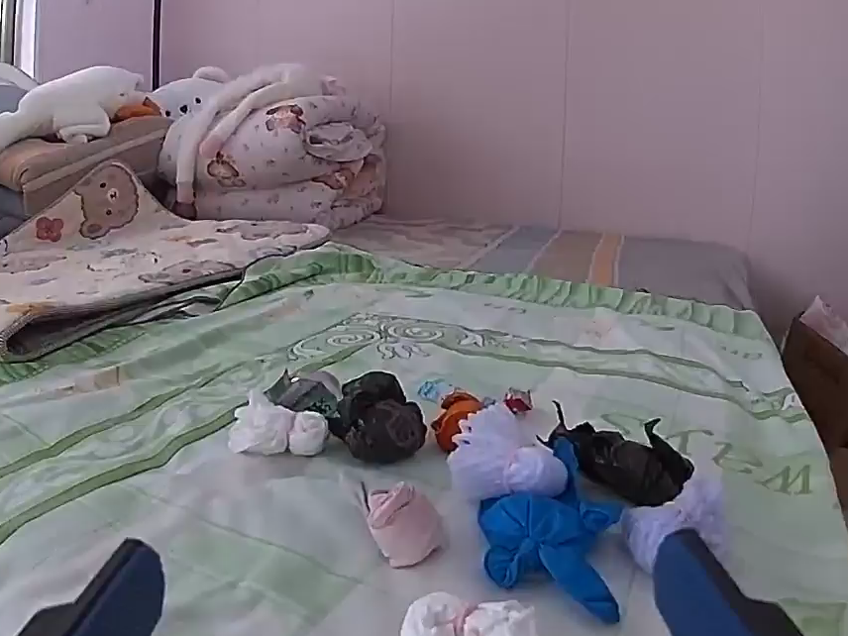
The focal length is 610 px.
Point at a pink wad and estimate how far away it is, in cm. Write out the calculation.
Pixel: (403, 525)
Edges: (386, 488), (423, 561)
Size in pixels = √((423 - 386)² + (561 - 488)²) = 82 px
True size ≈ 5.0 cm
Depth = focal length × true size / size in pixels = 610 × 5.0 / 82 = 37.2 cm
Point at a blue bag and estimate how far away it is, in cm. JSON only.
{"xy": [545, 540], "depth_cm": 33.9}
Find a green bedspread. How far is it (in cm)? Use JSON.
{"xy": [30, 490], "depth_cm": 40.1}
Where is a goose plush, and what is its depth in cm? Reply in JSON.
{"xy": [50, 119], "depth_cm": 151.2}
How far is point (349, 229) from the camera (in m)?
1.79
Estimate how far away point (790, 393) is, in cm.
62.6
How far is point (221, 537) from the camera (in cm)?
37.4
